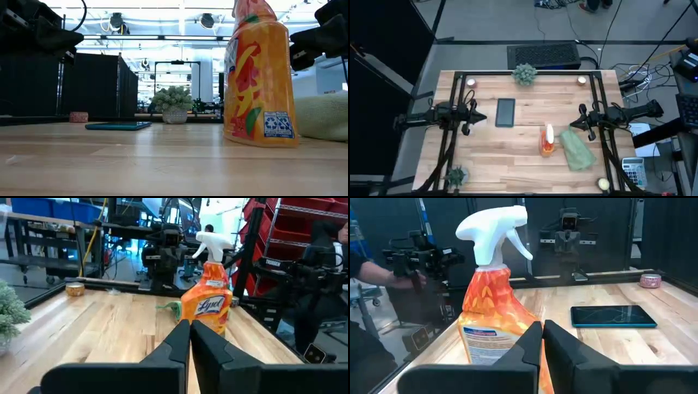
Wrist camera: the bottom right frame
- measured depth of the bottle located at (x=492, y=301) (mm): 197
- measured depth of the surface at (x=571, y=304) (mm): 565
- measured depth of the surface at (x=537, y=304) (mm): 591
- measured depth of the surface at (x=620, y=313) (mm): 462
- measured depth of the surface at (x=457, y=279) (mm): 856
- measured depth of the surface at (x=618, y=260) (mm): 834
